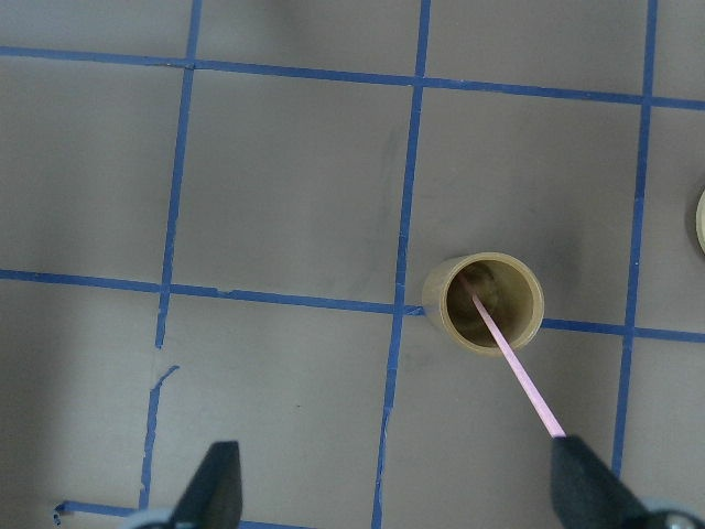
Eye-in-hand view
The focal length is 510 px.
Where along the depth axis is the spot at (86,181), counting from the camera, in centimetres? 54.3
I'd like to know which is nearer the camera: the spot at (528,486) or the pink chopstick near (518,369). pink chopstick near (518,369)
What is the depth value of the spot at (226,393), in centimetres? 53.5
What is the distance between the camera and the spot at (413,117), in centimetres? 53.5
